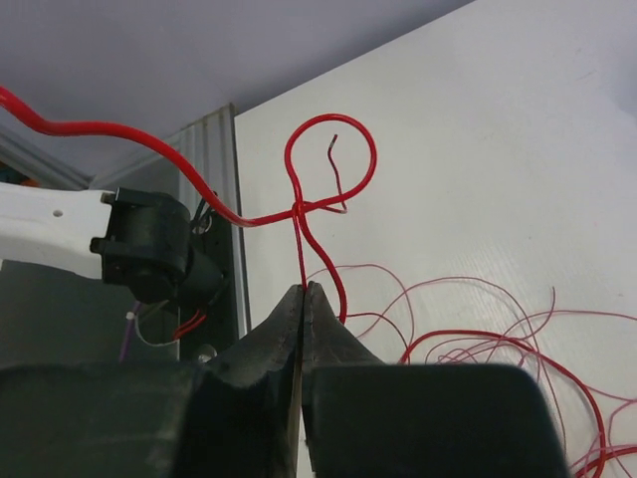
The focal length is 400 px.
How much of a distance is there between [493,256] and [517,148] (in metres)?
0.114

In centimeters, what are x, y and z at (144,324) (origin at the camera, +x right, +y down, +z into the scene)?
(-20.1, 9.4, 44.7)

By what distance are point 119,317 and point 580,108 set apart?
0.554 meters

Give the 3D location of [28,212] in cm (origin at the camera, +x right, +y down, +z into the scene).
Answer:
(-22.1, -2.2, 29.5)

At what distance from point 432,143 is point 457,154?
3.1 cm

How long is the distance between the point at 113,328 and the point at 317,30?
46.3 centimetres

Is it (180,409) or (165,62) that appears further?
(165,62)

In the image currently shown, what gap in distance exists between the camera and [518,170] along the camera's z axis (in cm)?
36.5

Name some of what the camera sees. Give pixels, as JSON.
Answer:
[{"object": "looped strand", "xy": [302, 261]}]

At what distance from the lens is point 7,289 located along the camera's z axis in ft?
1.974

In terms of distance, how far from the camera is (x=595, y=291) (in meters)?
0.299

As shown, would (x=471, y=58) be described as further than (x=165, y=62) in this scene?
No

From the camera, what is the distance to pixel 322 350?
8.3 centimetres

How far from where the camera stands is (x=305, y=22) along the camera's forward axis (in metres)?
0.511

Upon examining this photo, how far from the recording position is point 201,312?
0.419m

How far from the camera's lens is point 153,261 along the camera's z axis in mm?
320

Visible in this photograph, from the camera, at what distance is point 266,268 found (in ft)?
1.404
